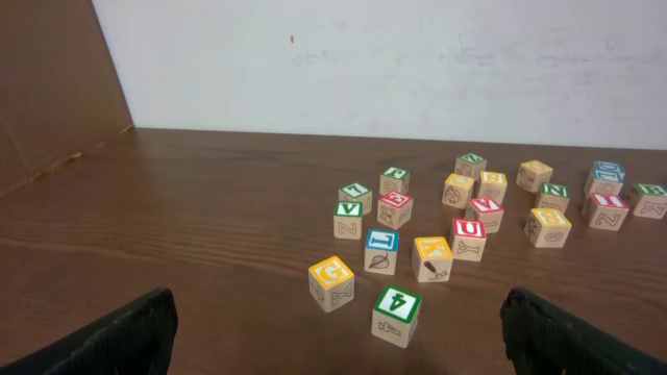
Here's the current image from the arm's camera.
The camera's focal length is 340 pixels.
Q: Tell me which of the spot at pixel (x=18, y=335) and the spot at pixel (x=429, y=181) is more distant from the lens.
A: the spot at pixel (x=429, y=181)
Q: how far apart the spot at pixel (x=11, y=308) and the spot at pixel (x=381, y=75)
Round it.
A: ~21 inches
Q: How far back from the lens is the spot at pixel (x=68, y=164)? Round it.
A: ~22 inches
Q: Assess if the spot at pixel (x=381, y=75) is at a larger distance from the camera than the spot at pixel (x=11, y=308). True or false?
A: true
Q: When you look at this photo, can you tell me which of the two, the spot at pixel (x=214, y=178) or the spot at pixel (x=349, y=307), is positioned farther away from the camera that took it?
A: the spot at pixel (x=214, y=178)
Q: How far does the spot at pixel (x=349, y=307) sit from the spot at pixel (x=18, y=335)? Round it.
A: ~11 inches
